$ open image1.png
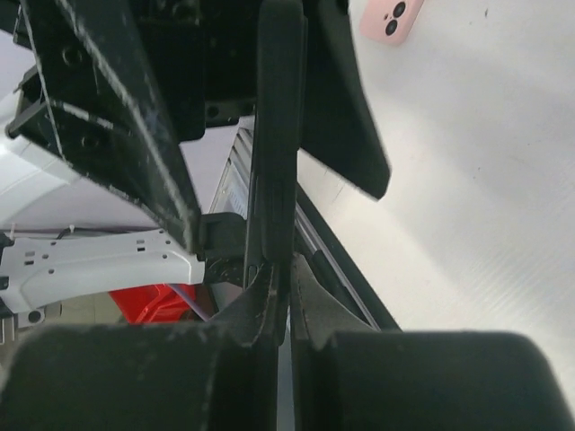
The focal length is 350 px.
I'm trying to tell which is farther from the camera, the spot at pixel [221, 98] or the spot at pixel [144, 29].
Ranking the spot at pixel [221, 98] and the spot at pixel [144, 29] by depth, the farther comes out as the spot at pixel [221, 98].
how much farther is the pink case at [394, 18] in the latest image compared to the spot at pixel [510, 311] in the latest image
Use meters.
Seen from the camera, the pink case at [394, 18] in the latest image lies further off than the spot at pixel [510, 311] in the latest image by about 0.105 m.
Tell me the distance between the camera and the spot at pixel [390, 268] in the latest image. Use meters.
The distance from the camera to the spot at pixel [390, 268] in the latest image is 0.368 m.
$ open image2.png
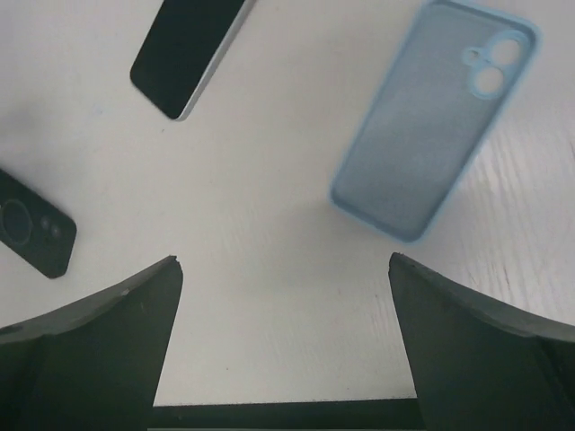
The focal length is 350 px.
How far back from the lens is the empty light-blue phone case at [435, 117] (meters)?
As far as I can tell, the empty light-blue phone case at [435, 117] is 0.220 m from the camera.
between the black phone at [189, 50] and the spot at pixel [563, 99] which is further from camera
When the black phone at [189, 50] and the spot at pixel [563, 99] are compared by camera distance, the farther is the black phone at [189, 50].
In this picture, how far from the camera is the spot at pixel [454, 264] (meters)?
The distance between the lens and the spot at pixel [454, 264] is 0.233 m.
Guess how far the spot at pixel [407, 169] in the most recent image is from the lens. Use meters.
The camera sees the spot at pixel [407, 169] in the most recent image at a depth of 0.230 m.
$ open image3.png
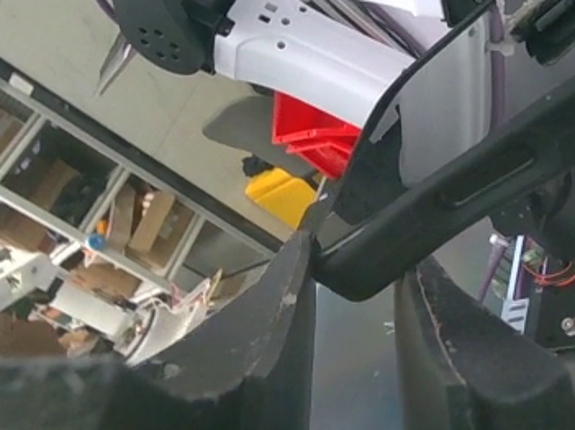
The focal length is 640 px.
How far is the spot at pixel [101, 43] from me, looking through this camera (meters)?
In this image, the depth of the spot at pixel [101, 43] is roughly 2.629 m.
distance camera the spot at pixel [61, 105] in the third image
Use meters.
The camera is separated from the spot at pixel [61, 105] in the third image by 2.626 m.
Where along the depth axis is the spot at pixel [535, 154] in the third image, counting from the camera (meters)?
The spot at pixel [535, 154] in the third image sits 0.087 m from the camera.
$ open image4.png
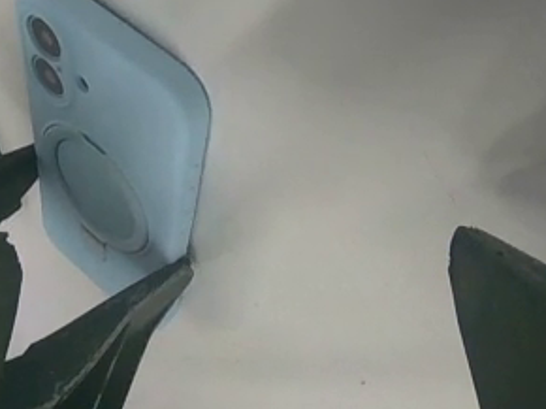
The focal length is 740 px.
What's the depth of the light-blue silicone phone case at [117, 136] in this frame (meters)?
The light-blue silicone phone case at [117, 136] lies at roughly 0.235 m from the camera.
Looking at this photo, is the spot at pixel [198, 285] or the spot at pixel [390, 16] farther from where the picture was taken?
Between the spot at pixel [198, 285] and the spot at pixel [390, 16], the greater distance from the camera belongs to the spot at pixel [198, 285].
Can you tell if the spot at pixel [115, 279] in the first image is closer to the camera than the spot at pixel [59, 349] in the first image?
no
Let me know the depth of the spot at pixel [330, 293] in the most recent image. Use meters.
The camera is separated from the spot at pixel [330, 293] in the most recent image by 0.229 m.
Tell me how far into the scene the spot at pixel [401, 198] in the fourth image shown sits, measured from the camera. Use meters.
The spot at pixel [401, 198] in the fourth image shown lies at roughly 0.181 m from the camera.
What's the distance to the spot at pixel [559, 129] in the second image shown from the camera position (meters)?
The depth of the spot at pixel [559, 129] in the second image shown is 0.200 m.
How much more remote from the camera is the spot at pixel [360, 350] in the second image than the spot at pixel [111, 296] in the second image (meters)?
The difference in camera distance, the spot at pixel [360, 350] in the second image minus the spot at pixel [111, 296] in the second image, is 0.169 m.
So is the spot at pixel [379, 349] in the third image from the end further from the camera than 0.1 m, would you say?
yes
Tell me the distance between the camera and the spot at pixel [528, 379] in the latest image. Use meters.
Measured from the camera, the spot at pixel [528, 379] in the latest image is 0.113 m away.
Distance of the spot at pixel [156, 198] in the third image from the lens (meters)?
As far as I can tell, the spot at pixel [156, 198] in the third image is 2.771 m from the camera.
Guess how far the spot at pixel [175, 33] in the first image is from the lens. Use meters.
The camera is separated from the spot at pixel [175, 33] in the first image by 0.139 m.
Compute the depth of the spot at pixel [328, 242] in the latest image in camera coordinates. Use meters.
The estimated depth of the spot at pixel [328, 242] in the latest image from the camera is 0.212 m.
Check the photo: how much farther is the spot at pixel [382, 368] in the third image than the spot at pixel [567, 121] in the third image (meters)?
Measured from the camera, the spot at pixel [382, 368] in the third image sits behind the spot at pixel [567, 121] in the third image by 0.559 m.
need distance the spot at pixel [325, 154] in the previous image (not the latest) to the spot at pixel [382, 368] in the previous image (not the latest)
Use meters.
The distance from the spot at pixel [325, 154] in the previous image (not the latest) to the spot at pixel [382, 368] in the previous image (not the latest) is 0.330 m.
